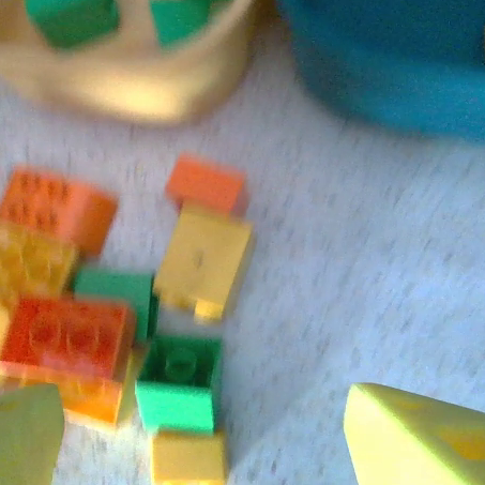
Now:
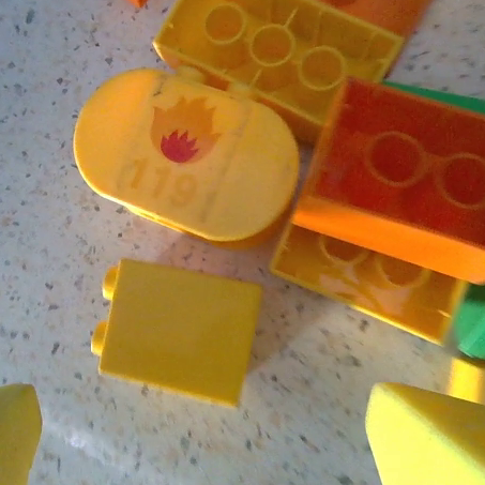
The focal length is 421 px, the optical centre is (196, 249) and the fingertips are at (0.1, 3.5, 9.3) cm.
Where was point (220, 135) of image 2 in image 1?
out of view
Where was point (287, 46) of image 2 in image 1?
[19, 262]
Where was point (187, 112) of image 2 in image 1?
out of view
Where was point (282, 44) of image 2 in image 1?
[16, 261]
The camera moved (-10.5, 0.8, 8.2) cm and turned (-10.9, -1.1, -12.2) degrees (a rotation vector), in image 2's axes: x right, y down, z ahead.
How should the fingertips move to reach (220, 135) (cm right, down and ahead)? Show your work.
Same point in image 1: out of view, so can't triangulate
Estimated depth ≈ 11.0 cm
Right of the camera = (x - centre x) × depth / focal length = (220 - 196) × 11.0 / 421 = 0.6 cm
Down from the camera = (y - centre y) × depth / focal length = (135 - 249) × 11.0 / 421 = -3.0 cm
Offset = (right, down, depth) - fingertips = (0.6, -3.0, 11.0) - (0.1, 3.5, 9.3) = (0.5, -6.5, 1.7) cm
Between the fingers? no
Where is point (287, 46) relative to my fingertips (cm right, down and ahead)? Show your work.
Same point in image 1: (19, 262)
Lens distortion: small
Corrected for the turn = (19, 262) rotated by (10.9, 1.1, 12.2) degrees = (35, 144)
Disparity in x = 35 - 287 = -252 px
Pixels from centre = 35 - 196 = -161 px
Depth = (focal length × move right - pixels from centre × move ahead) / disparity = (421 × (-10.5) - (-161) × 8.2) / (-252) = (-4420.5 - (-1320.2)) / (-252) = -3100.3 / (-252) = 12.3 cm
Right of the camera = (x - centre x) × depth / focal length = (287 - 196) × 12.3 / 421 = 2.7 cm
Down from the camera = (y - centre y) × depth / focal length = (46 - 249) × 12.3 / 421 = -5.9 cm
Offset = (right, down, depth) - fingertips = (2.7, -5.9, 12.3) - (0.1, 3.5, 9.3) = (2.6, -9.4, 3.0) cm
Between the fingers? no
